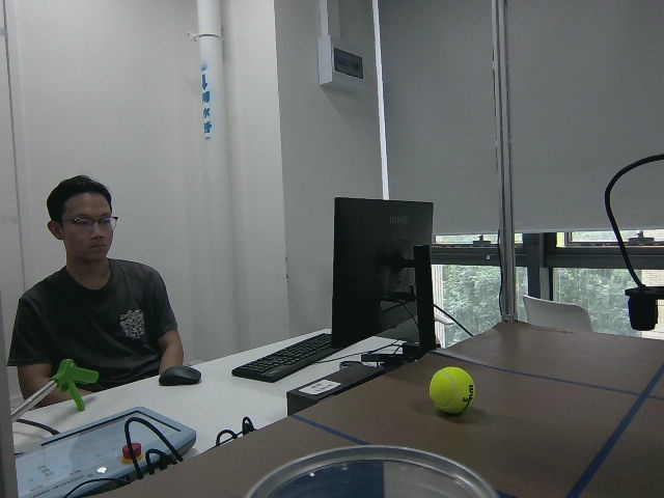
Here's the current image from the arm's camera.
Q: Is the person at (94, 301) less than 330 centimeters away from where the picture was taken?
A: Yep.
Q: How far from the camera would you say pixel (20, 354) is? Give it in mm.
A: About 1431 millimeters.
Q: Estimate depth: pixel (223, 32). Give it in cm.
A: About 253.8 centimeters.
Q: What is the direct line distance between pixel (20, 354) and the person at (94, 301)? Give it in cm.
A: About 25.3 centimeters.
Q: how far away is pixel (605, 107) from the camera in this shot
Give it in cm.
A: About 217.9 centimeters.
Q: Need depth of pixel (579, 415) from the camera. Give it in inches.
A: About 27.6 inches.
